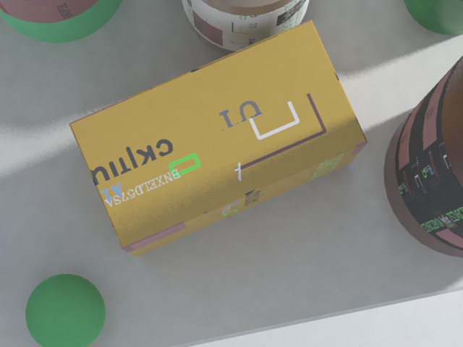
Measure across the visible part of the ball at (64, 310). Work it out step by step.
Actual size ≈ 3.9 cm
Edge pixels: (25, 310), (105, 310)
Size in pixels = 105 - 25 = 80 px
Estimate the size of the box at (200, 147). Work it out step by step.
Actual size ≈ 12.2 cm
Edge pixels: (98, 192), (341, 87)
Size in pixels = √((341 - 98)² + (192 - 87)²) = 265 px
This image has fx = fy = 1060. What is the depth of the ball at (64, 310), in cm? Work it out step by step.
Distance = focal length · actual size / size in pixels = 1060 · 3.9 / 80 = 51.7 cm
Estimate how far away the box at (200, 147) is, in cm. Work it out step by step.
Distance = focal length · actual size / size in pixels = 1060 · 12.2 / 265 = 48.8 cm
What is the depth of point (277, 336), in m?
1.342
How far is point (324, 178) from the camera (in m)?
0.557
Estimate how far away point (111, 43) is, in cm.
56.6
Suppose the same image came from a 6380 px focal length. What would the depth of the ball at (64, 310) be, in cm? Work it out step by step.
Distance = focal length · actual size / size in pixels = 6380 · 3.9 / 80 = 311.0 cm
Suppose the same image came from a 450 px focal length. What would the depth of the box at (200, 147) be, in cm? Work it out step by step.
Distance = focal length · actual size / size in pixels = 450 · 12.2 / 265 = 20.7 cm
